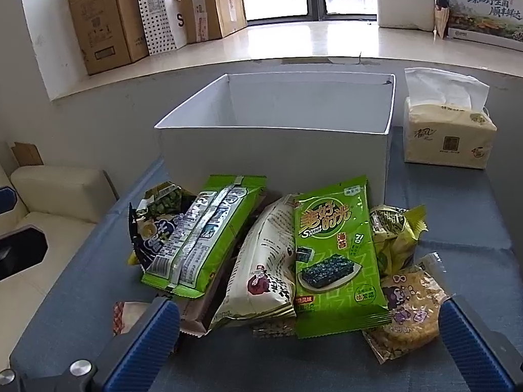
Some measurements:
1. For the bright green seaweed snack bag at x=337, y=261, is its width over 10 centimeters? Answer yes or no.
no
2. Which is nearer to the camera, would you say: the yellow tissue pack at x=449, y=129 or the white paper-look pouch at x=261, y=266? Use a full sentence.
Of the yellow tissue pack at x=449, y=129 and the white paper-look pouch at x=261, y=266, the shallower in depth is the white paper-look pouch.
